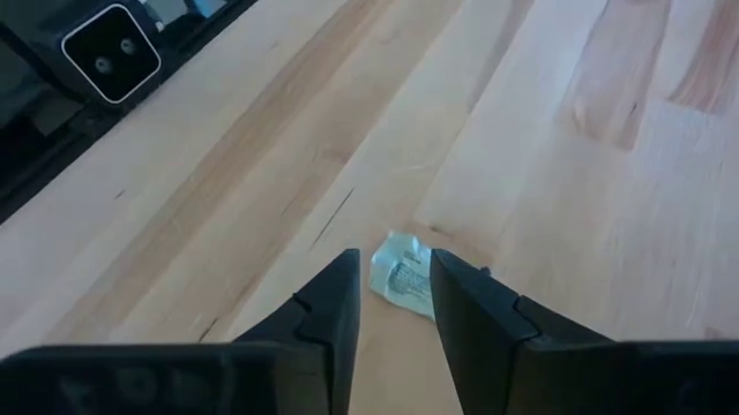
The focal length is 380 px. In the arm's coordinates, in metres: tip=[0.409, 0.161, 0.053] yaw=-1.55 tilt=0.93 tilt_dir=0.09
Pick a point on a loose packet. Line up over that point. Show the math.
Loose packet: at (403, 277)
Going straight down, the gripper lands at: (405, 325)
Error right in the picture ~ 0.000 m
Error up in the picture ~ 0.019 m
Picture right, in the arm's axes = (cos(yaw), sin(yaw)) = (cos(-1.55), sin(-1.55)) = (0.021, -1.000)
Picture up, in the arm's axes = (-sin(yaw), cos(yaw)) = (1.000, 0.021)
Move = error right * picture right + error up * picture up = 0.000 * (0.021, -1.000) + 0.019 * (1.000, 0.021) = (0.019, 0.000) m
New position = tip + move = (0.409, 0.161) + (0.019, 0.000) = (0.428, 0.161) m
Distance to move = sqrt(0.019**2 + 0.000**2) = 0.019 m
Lined up already (within 0.02 m)? 0.019 < 0.02, so yes
